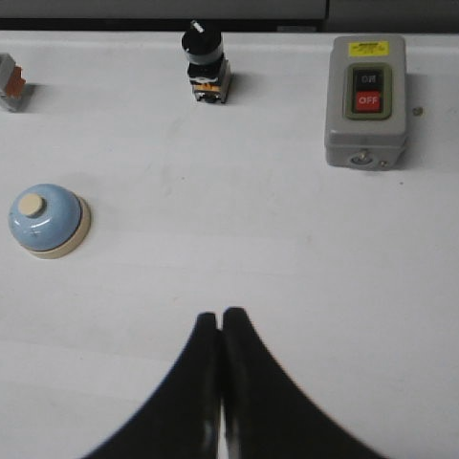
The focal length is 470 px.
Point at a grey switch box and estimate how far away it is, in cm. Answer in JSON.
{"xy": [366, 134], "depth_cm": 35.2}
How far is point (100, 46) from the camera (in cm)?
50.0
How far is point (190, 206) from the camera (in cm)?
40.3
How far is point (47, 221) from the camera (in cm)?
37.7
